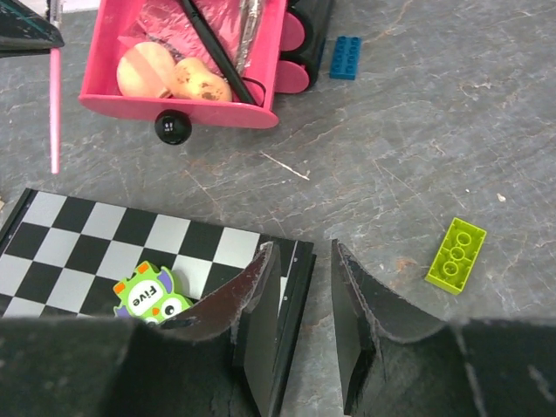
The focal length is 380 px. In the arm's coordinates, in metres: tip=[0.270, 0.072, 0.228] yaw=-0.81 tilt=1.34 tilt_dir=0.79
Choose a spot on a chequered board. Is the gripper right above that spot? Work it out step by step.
Chequered board: at (78, 242)
Where the gripper would land: (332, 331)
Error right in the picture ≈ -0.244 m
Error up in the picture ≈ 0.080 m
Picture right, in the arm's axes = (cos(yaw), sin(yaw)) = (cos(-0.81), sin(-0.81)) = (0.689, -0.724)
Picture up, in the arm's axes = (-sin(yaw), cos(yaw)) = (0.724, 0.689)
Move = error right × picture right + error up × picture up = -0.244 × (0.689, -0.724) + 0.080 × (0.724, 0.689) = (-0.110, 0.232) m
New position = tip + move = (0.270, 0.072) + (-0.110, 0.232) = (0.160, 0.304) m
Length of the move = √((-0.110)² + 0.232²) = 0.257 m
Lined up (within 0.02 m)? 0.257 ≥ 0.02, so no
